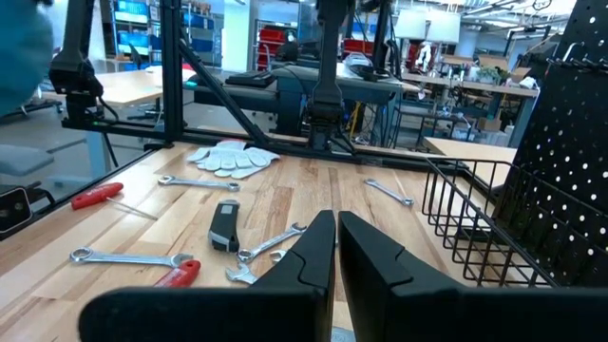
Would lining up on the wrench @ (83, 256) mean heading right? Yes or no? No
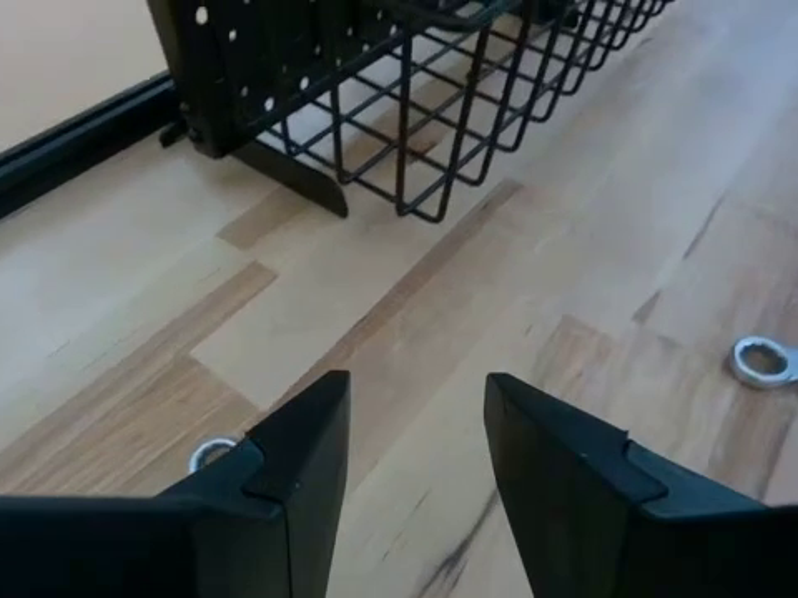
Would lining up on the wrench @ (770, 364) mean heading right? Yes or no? Yes
